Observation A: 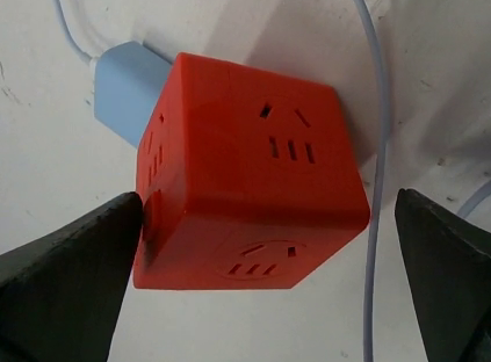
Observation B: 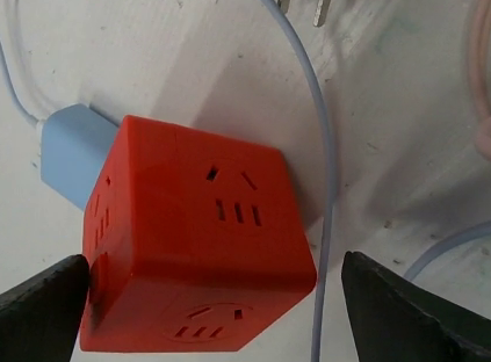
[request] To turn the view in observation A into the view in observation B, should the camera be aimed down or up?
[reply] Up.
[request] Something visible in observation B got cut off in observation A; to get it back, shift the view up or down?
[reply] Up.
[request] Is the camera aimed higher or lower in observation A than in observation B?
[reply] Lower.
